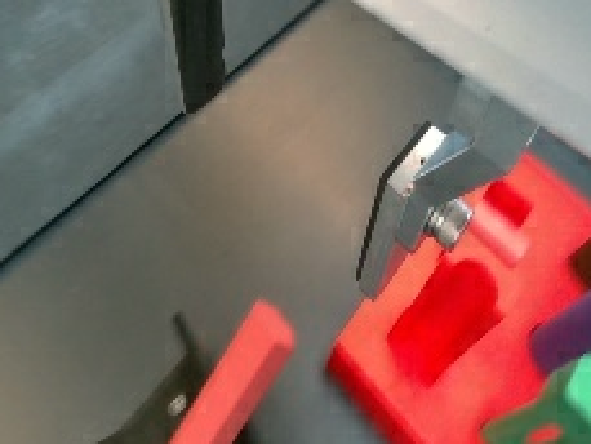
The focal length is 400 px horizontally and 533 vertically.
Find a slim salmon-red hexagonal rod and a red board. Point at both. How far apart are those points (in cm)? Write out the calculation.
Slim salmon-red hexagonal rod: pixel (261, 344), depth ~ 24.0 cm
Red board: pixel (427, 365), depth ~ 28.7 cm
Gap in the image plane ~ 12.0 cm
Depth gap = 28.7 - 24.0 = 4.7 cm
Total distance = sqrt(gap in the image plane**2 + depth gap**2) = sqrt(12.0**2 + 4.7**2) = 12.9 cm
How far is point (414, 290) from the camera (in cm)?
32.1
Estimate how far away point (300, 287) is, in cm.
37.5
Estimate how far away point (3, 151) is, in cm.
36.5
